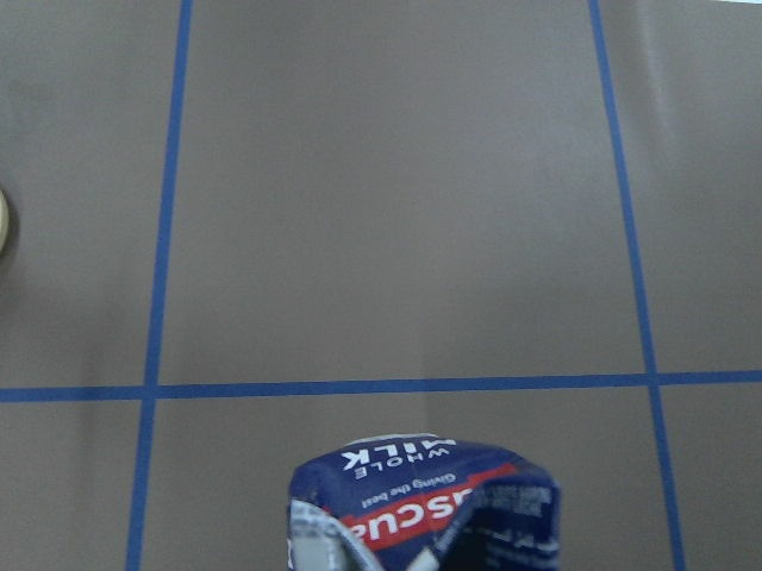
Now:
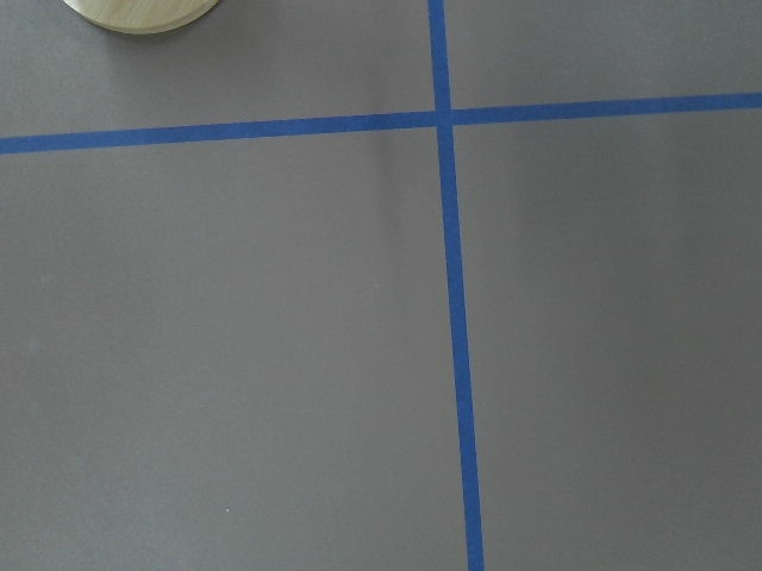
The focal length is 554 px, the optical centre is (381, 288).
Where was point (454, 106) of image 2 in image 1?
[160, 382]
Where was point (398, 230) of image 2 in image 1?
[93, 492]
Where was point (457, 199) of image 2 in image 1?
[152, 464]
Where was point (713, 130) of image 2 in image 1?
[380, 410]
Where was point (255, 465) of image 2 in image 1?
out of view
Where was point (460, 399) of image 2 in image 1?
out of view
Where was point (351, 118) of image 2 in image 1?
[66, 389]
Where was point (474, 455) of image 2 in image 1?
out of view
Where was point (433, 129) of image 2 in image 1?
[139, 401]
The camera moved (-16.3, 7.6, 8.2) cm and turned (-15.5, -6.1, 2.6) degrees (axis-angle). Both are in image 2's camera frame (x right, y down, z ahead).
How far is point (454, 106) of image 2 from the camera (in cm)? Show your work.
Same point in image 1: (160, 382)
Lens distortion: small
Corrected for the turn = (160, 382) rotated by (15.5, 6.1, -2.6) degrees = (229, 239)
Parallax in x = 229 - 454 = -225 px
Pixels from centre = 229 - 381 = -152 px
Depth = (focal length · move right - pixels from centre · move ahead) / parallax = (554 · (-16.3) - (-152) · 8.2) / (-225) = (-9030.2 - (-1246.4)) / (-225) = -7783.8 / (-225) = 34.6 cm
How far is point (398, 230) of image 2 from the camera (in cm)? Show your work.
Same point in image 1: (93, 492)
Lens distortion: small
Corrected for the turn = (93, 492) rotated by (15.5, 6.1, -2.6) degrees = (184, 338)
Parallax in x = 184 - 398 = -214 px
Pixels from centre = 184 - 381 = -197 px
Depth = (focal length · move right - pixels from centre · move ahead) / parallax = (554 · (-16.3) - (-197) · 8.2) / (-214) = (-9030.2 - (-1615.4)) / (-214) = -7414.8 / (-214) = 34.6 cm
